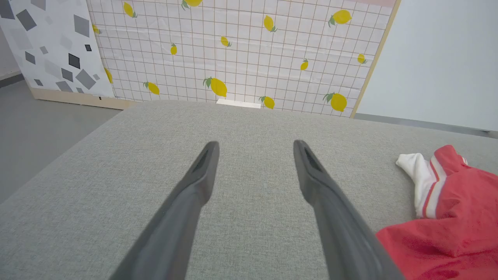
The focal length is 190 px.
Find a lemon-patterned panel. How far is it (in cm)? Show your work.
Location: (233, 50)
Opposite edges: (101, 58), (376, 58)
Span in the image = 376 − 101 = 275 px
Physical span ≈ 124.9 cm
Depth = focal length × physical span / span in the image = 190 × 124.9 / 275 = 86.3 cm
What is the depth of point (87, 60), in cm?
88.9
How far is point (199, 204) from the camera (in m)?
0.077
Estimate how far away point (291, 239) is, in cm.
18.5
